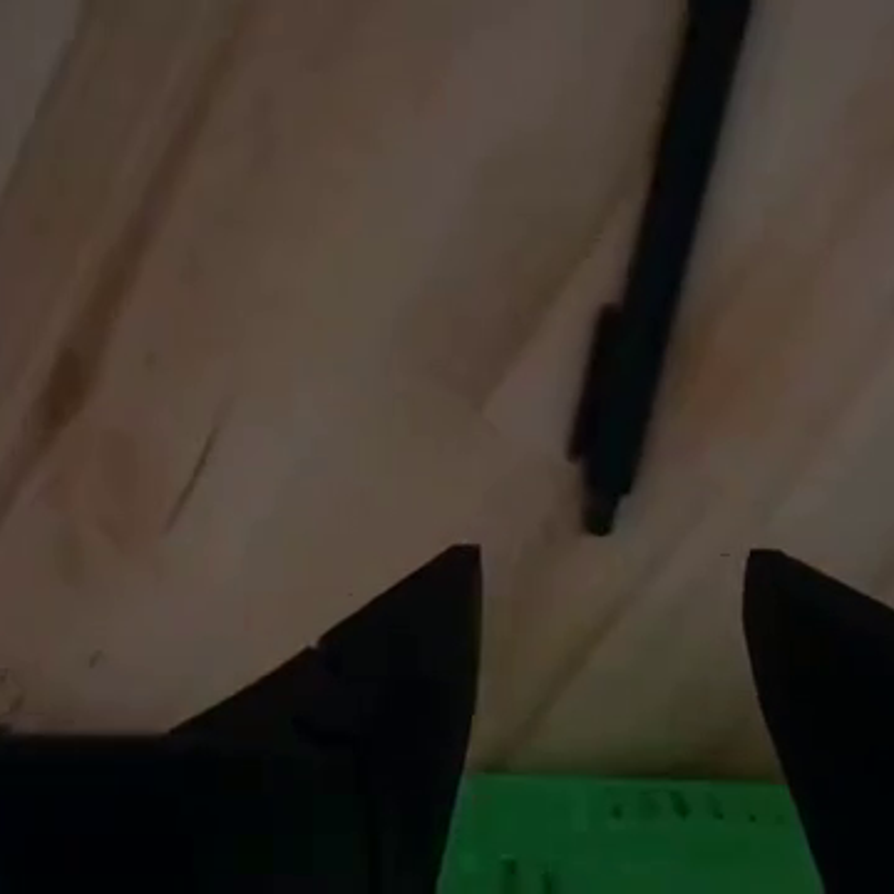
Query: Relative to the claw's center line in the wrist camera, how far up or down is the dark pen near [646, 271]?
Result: 3.7 centimetres up
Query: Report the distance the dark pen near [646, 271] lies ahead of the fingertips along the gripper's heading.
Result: 4.7 centimetres
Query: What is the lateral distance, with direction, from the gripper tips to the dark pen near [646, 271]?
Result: 0.6 centimetres to the right
